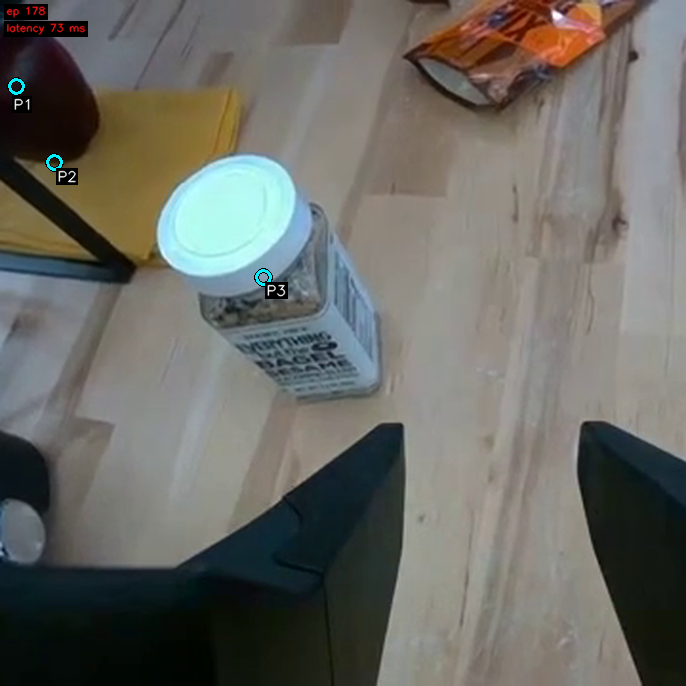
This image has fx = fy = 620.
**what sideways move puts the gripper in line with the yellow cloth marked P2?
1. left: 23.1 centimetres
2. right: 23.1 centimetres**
1. left: 23.1 centimetres

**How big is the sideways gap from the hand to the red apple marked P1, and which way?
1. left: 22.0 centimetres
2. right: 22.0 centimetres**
1. left: 22.0 centimetres

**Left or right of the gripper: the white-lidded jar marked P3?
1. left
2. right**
1. left

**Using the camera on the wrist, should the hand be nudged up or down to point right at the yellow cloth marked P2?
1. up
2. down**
1. up

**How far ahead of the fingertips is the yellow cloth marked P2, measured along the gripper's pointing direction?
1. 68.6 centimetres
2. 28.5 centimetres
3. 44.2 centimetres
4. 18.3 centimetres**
2. 28.5 centimetres

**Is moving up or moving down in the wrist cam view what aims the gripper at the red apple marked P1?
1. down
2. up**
2. up

